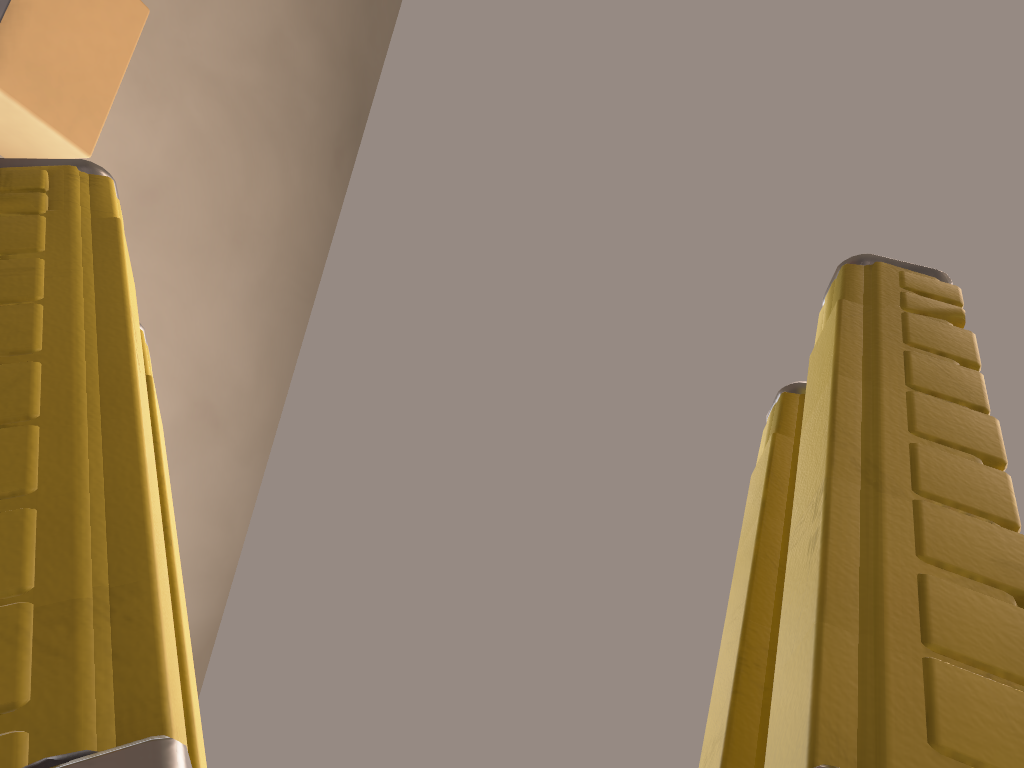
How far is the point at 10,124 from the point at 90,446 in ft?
3.738

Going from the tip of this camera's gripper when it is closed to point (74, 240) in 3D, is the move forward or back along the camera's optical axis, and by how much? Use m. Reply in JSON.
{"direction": "back", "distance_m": 0.041}

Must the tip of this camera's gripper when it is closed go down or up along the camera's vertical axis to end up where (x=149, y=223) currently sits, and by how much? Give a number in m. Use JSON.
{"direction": "up", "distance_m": 0.301}

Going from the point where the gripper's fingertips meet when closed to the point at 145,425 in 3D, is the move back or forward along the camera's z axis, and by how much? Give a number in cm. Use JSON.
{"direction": "back", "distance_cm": 5.9}

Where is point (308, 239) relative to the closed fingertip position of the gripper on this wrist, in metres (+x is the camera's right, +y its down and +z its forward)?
(-0.518, -0.358, 1.842)

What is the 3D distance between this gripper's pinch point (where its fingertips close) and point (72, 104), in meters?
1.085

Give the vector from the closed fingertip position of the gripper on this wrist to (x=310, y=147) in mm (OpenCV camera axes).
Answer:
(-507, -588, 1819)

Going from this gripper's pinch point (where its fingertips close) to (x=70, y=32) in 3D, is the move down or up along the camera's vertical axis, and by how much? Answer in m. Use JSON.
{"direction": "up", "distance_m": 0.438}

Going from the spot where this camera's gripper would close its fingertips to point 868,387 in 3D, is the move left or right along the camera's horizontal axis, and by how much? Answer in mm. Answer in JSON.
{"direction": "right", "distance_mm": 55}

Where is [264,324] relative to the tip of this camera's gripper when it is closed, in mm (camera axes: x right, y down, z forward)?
(-590, -129, 1711)

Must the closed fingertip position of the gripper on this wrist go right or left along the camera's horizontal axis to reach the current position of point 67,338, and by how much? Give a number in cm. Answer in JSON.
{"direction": "left", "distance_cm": 4.6}

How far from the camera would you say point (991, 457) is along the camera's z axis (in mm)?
97

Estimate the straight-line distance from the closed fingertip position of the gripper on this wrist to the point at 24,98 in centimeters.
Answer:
104.7

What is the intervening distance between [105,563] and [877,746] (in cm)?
6.9

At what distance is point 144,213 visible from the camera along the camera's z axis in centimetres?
150.2

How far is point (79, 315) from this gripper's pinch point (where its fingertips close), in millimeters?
71

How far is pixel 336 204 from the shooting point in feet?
6.855

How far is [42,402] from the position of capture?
0.081m

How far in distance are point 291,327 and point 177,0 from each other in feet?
2.478

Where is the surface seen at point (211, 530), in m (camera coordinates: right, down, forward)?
(-0.680, 0.331, 1.747)
